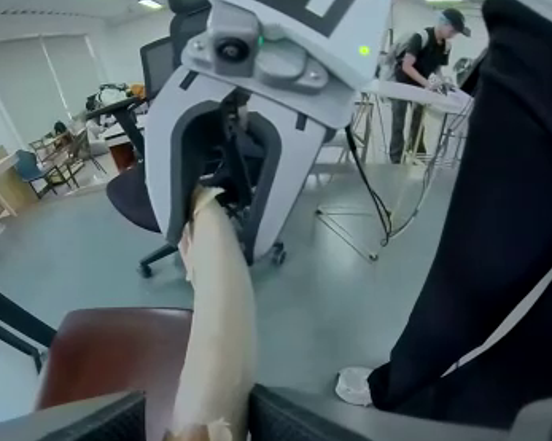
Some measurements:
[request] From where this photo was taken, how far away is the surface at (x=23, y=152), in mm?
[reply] 2191 mm
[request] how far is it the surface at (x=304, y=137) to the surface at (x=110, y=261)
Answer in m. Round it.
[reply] 1.36 m
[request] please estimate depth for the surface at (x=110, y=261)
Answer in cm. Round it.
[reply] 111 cm
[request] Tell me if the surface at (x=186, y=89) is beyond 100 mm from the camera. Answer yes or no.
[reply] Yes
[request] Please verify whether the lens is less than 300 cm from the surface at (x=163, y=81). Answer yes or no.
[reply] Yes
